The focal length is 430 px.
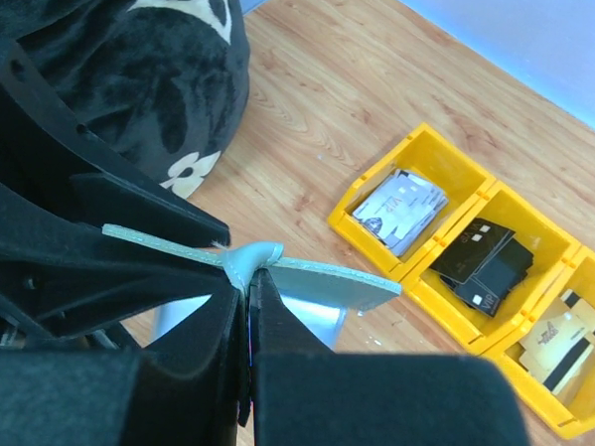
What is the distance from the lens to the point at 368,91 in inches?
27.10

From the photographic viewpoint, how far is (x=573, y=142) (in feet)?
2.23

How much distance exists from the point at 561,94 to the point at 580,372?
429 mm

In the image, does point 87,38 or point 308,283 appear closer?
point 308,283

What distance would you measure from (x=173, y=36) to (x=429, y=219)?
39.0 cm

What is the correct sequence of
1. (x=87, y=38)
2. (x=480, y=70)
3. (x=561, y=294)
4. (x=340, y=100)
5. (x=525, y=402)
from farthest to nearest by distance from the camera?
(x=480, y=70), (x=340, y=100), (x=561, y=294), (x=525, y=402), (x=87, y=38)

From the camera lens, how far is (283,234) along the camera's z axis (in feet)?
1.90

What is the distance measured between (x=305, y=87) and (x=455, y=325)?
413 millimetres

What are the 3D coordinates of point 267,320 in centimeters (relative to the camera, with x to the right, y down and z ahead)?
(-0.7, 2.2, 9.6)

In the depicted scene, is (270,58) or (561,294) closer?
(561,294)

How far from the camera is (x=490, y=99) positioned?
70.0cm

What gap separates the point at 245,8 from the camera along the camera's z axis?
2.435ft

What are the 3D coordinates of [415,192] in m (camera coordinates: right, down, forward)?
(0.160, -0.042, 0.595)

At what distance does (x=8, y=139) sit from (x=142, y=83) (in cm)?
26.4

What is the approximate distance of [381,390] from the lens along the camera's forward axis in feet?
0.11

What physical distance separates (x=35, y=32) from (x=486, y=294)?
1.781ft

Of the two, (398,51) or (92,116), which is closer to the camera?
(92,116)

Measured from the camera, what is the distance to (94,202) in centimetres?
17.1

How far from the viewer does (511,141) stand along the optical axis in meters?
0.67

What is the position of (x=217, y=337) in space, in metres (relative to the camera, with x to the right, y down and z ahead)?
(-0.016, 0.023, 0.085)

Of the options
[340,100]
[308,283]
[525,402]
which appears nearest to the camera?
[308,283]

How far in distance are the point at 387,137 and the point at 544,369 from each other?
0.36m

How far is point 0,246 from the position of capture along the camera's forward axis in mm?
117
